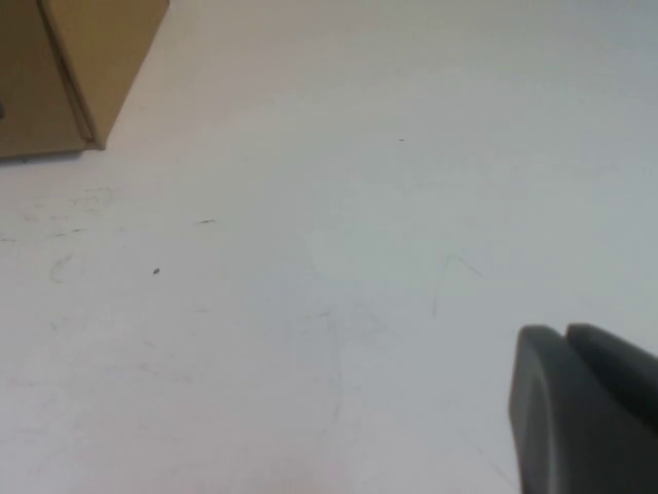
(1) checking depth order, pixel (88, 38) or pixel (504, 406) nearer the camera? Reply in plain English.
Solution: Between pixel (88, 38) and pixel (504, 406), the lens is nearest to pixel (504, 406).
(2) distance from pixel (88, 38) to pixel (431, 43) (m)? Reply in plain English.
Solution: Straight-line distance, pixel (88, 38) to pixel (431, 43): 0.265 metres.
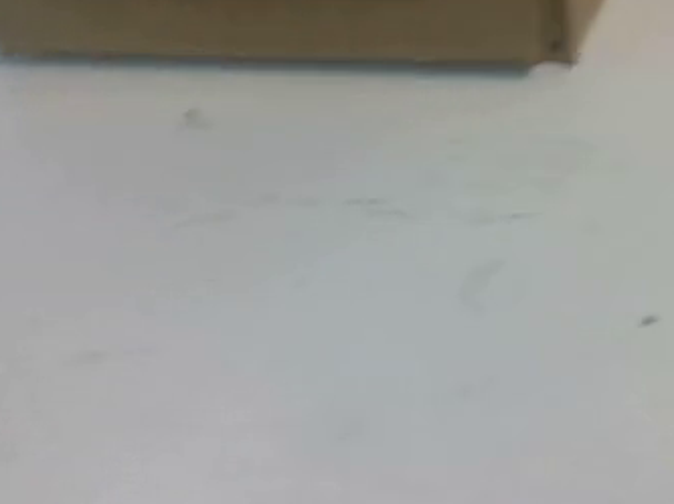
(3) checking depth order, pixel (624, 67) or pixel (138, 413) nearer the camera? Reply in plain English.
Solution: Between pixel (624, 67) and pixel (138, 413), the lens is nearest to pixel (138, 413).
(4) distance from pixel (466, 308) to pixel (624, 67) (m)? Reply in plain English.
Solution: Straight-line distance, pixel (466, 308) to pixel (624, 67): 0.137 metres.
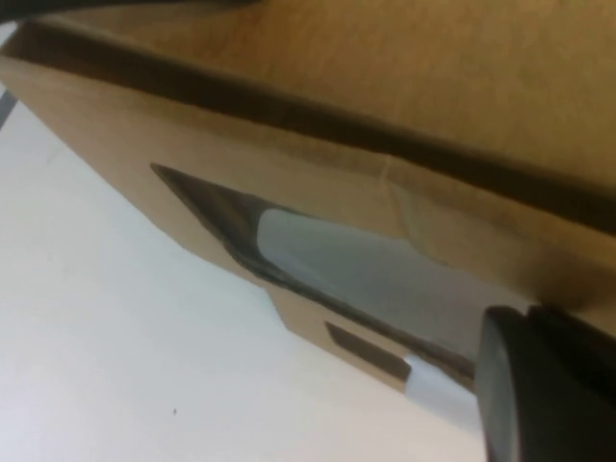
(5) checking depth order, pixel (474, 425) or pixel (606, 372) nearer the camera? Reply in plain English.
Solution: Between pixel (474, 425) and pixel (606, 372), the lens is nearest to pixel (606, 372).
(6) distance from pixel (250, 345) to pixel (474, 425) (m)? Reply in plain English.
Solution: Straight-line distance, pixel (250, 345) to pixel (474, 425): 0.162 metres.
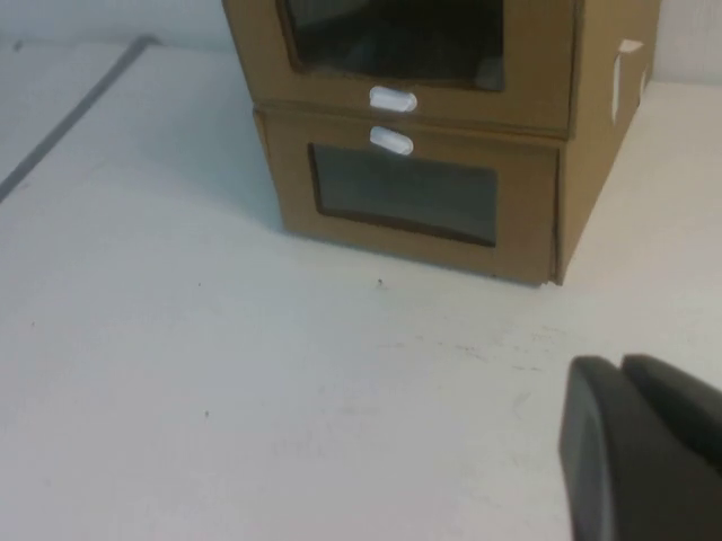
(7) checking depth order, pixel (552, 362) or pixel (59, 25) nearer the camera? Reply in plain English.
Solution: Between pixel (552, 362) and pixel (59, 25), the lens is nearest to pixel (552, 362).
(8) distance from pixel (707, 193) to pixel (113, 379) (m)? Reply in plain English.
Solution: Straight-line distance, pixel (707, 193) to pixel (113, 379): 0.547 metres.
